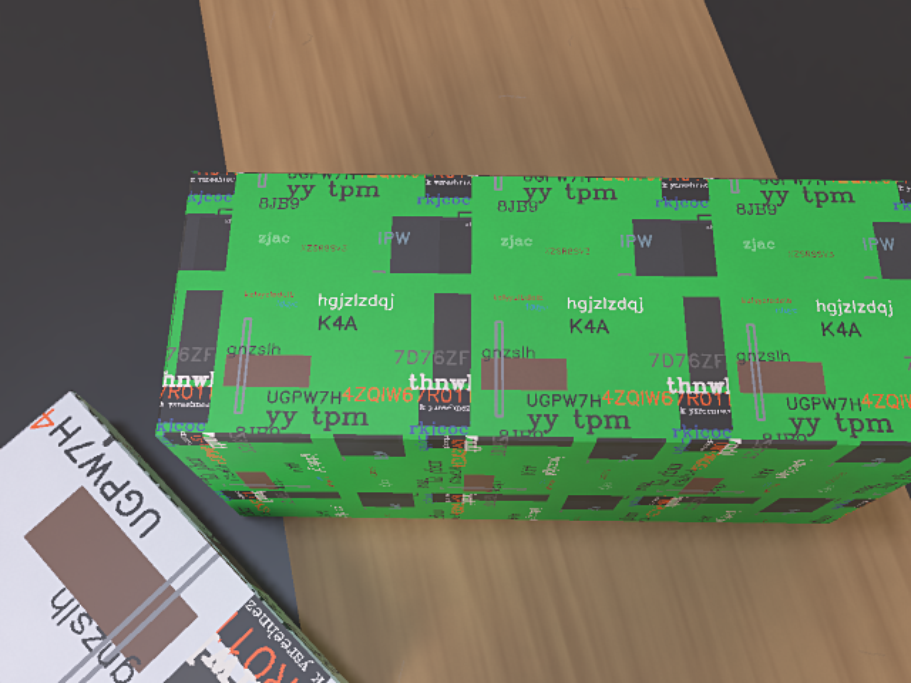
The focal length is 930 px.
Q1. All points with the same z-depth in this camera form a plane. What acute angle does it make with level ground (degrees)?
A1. 22

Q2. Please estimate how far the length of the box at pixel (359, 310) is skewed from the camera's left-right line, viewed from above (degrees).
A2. 1

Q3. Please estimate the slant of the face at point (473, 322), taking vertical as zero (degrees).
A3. 90

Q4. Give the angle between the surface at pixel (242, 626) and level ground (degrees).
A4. 0

